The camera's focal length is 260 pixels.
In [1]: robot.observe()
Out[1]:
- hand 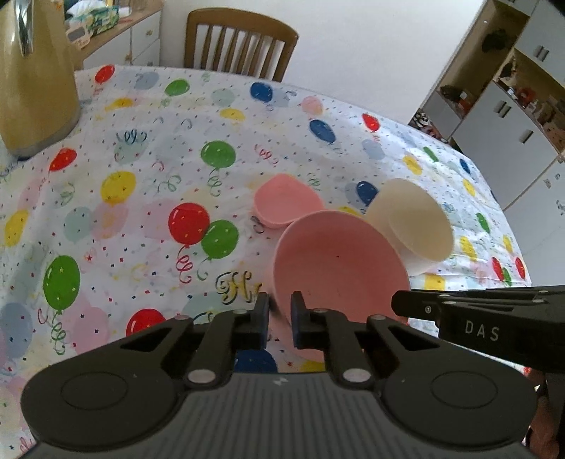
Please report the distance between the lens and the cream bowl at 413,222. 296 millimeters
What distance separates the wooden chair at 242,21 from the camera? 755 millimeters
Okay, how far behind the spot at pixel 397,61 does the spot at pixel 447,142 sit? 1238 millimeters
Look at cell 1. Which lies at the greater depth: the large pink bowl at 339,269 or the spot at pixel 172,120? the spot at pixel 172,120
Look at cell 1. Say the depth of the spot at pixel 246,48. 870 millimeters
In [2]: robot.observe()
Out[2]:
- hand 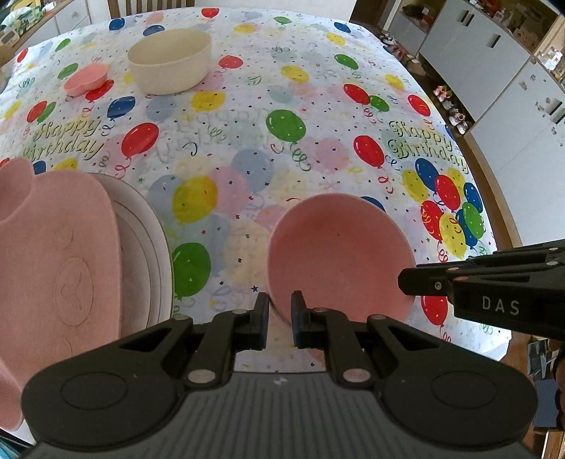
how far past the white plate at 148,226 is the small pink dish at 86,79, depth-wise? 77 millimeters
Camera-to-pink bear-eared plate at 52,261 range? 164 millimeters
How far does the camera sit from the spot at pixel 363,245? 198 millimeters
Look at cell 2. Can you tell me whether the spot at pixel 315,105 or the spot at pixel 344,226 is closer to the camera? the spot at pixel 344,226
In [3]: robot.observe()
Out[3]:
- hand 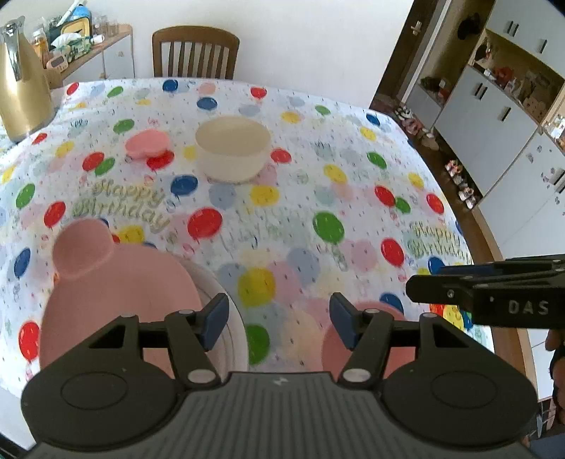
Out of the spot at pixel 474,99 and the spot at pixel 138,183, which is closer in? the spot at pixel 138,183
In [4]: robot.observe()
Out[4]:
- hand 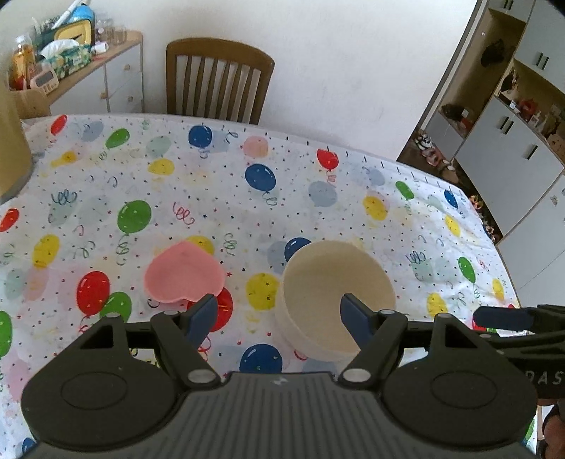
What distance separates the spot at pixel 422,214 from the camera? 419 millimeters
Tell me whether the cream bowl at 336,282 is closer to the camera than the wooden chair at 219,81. yes
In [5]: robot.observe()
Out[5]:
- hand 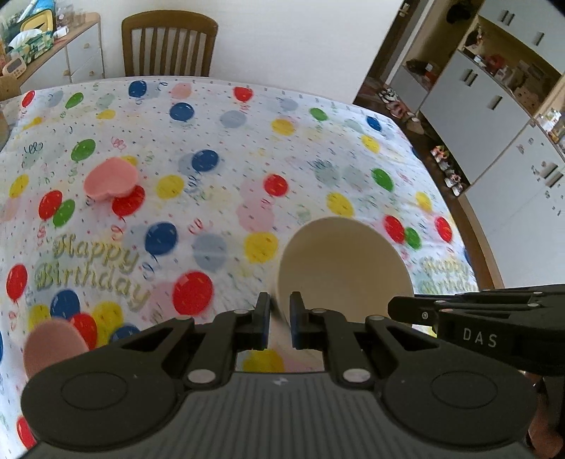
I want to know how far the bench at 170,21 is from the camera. 730 millimeters
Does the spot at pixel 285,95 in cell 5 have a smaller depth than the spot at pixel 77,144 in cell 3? no
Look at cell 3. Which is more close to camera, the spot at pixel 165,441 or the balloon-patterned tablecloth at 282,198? the spot at pixel 165,441
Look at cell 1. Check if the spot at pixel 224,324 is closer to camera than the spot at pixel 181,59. yes
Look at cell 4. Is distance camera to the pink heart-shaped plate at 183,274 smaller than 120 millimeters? no
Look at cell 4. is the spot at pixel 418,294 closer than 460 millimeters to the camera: yes
